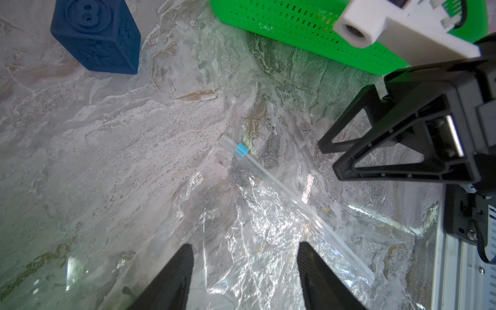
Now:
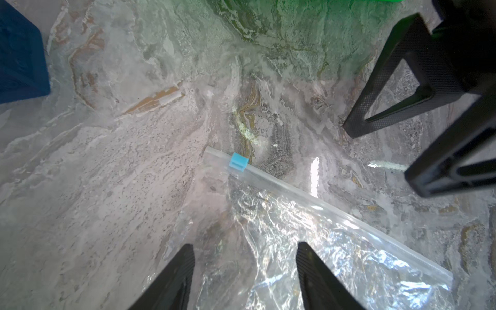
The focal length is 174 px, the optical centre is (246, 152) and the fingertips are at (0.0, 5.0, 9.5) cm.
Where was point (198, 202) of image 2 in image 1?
[209, 168]
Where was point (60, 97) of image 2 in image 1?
[142, 77]
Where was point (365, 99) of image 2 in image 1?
[335, 128]
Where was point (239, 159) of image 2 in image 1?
[243, 147]
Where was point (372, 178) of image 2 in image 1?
[331, 189]
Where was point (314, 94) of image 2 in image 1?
[303, 121]
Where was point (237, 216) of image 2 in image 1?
[232, 185]
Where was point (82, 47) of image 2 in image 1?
[162, 51]
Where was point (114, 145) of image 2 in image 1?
[166, 116]
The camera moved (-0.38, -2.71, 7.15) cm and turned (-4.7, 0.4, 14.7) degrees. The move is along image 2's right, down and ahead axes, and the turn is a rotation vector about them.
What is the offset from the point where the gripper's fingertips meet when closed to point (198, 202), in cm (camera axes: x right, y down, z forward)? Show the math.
In image 1: (209, 168)
Lens distortion: small
Without the rotation = (209, 168) rotated by (4.7, -0.4, -14.7) degrees = (211, 163)
Shift in y = 163 - 202 = -39 px
Pixels from centre = 163 - 152 = 11 px
Depth = (focal length · move down - pixels from centre · move ahead) / shift = (174 · (-2.71) - 11 · 7.15) / (-39) = (-471.54 - 78.65) / (-39) = -550.19 / (-39) = 14.1 cm
Right of the camera ≈ -3.9 cm
Down from the camera ≈ 3.8 cm
Offset = (right, down, depth) - fingertips = (-3.9, 3.8, 14.1) - (0.0, 5.0, 9.5) = (-3.9, -1.2, 4.6) cm
Between the fingers? no
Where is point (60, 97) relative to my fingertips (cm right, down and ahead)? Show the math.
In image 1: (142, 77)
Lens distortion: small
Without the rotation = (142, 77) rotated by (4.7, -0.4, -14.7) degrees = (119, 90)
Shift in x = 119 - 60 = 59 px
Pixels from centre = 119 - 246 = -127 px
Depth = (focal length · move right - pixels from centre · move ahead) / shift = (174 · (-0.38) - (-127) · 7.15) / 59 = (-66.12 - (-908.05)) / 59 = 841.93 / 59 = 14.3 cm
Right of the camera ≈ -15.3 cm
Down from the camera ≈ -4.3 cm
Offset = (right, down, depth) - fingertips = (-15.3, -4.3, 14.3) - (0.0, 5.0, 9.5) = (-15.3, -9.3, 4.8) cm
Between the fingers? no
